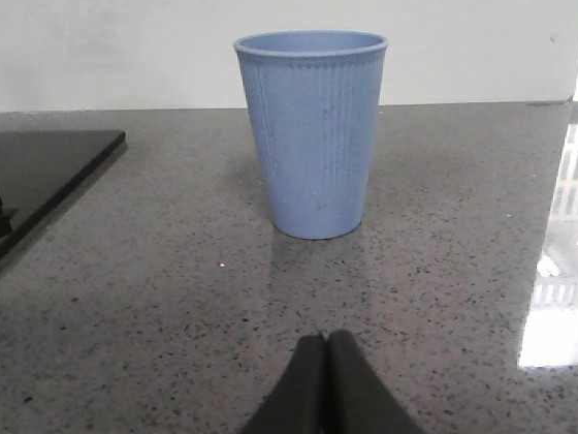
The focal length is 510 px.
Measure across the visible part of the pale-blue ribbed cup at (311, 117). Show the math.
Real size ≈ 12.3 cm
Endpoints: (311, 31), (311, 239)
Size in the image = 239 − 31 = 208 px
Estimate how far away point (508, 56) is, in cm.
54.3
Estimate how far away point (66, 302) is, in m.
0.248
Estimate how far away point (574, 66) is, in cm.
54.9
